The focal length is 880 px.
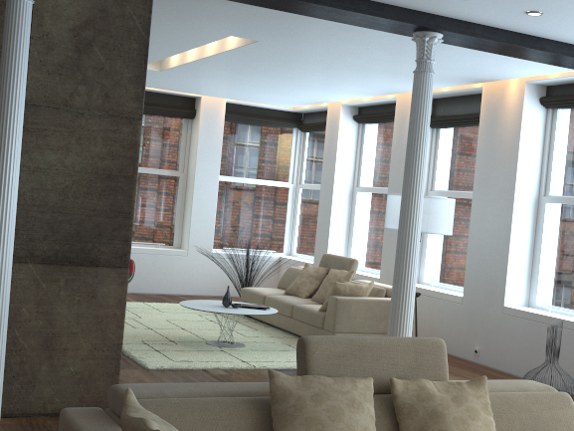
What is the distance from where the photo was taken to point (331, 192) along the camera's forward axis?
12.6 meters

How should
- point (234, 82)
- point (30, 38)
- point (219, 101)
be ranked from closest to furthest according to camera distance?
point (30, 38)
point (234, 82)
point (219, 101)

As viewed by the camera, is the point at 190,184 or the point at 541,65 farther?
the point at 190,184

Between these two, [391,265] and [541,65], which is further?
[391,265]

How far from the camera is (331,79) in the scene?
10.1 meters

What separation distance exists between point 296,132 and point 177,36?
6.20 m

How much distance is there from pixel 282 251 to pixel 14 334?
8848mm

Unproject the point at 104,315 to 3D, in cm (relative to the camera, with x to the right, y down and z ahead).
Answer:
(-122, 66, 591)

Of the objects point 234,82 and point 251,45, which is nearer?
point 251,45

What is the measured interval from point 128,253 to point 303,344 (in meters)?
2.32

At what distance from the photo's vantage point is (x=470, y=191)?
407 inches

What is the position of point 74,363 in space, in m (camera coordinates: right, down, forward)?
(-1.40, 0.98, 5.83)

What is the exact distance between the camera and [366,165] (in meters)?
12.5

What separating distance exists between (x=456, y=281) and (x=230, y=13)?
4793mm

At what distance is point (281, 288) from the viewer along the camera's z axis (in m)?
11.7

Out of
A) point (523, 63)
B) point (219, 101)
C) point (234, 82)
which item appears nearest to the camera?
point (523, 63)

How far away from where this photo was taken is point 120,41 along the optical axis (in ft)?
19.2

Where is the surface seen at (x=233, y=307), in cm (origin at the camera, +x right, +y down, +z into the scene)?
(-55, 94, 904)

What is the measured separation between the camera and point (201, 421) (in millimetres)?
3600

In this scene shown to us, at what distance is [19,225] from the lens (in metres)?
5.64

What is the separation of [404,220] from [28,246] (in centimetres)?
270

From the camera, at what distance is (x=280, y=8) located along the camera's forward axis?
20.4ft

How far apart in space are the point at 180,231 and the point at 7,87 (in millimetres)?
8360
